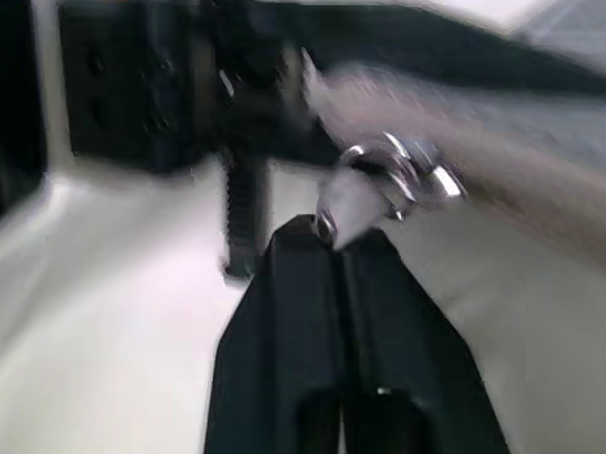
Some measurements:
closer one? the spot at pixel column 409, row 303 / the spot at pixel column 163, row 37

The spot at pixel column 409, row 303 is in front.

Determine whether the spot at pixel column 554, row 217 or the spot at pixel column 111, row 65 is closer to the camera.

It's the spot at pixel column 554, row 217.

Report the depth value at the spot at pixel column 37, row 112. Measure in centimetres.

The spot at pixel column 37, row 112 sits about 9.9 cm away.

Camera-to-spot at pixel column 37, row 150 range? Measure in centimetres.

Depth: 10.0 cm.

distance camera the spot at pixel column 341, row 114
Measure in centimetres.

Around 9.1 cm.

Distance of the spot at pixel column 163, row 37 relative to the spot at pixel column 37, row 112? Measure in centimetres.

That's roughly 3.1 cm.

